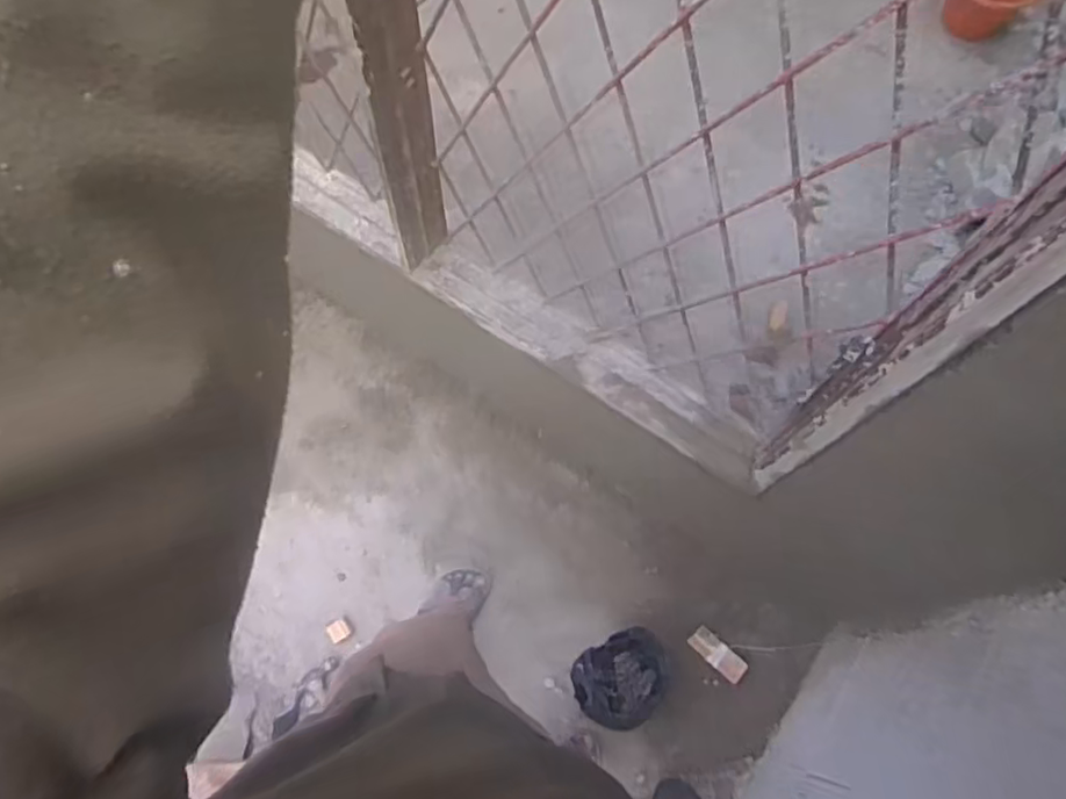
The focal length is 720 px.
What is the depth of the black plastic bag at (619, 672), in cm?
145.9
